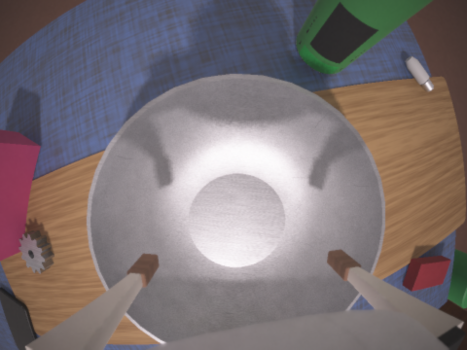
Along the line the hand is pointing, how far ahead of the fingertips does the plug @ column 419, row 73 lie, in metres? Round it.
0.05 metres.
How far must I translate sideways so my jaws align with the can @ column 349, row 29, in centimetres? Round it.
Right 7 centimetres.
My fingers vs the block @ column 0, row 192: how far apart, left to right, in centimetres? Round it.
Left 22 centimetres.
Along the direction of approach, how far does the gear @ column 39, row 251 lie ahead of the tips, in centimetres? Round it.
4 centimetres.
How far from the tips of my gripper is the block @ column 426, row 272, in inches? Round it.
9 inches.
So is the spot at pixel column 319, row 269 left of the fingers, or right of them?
Right.
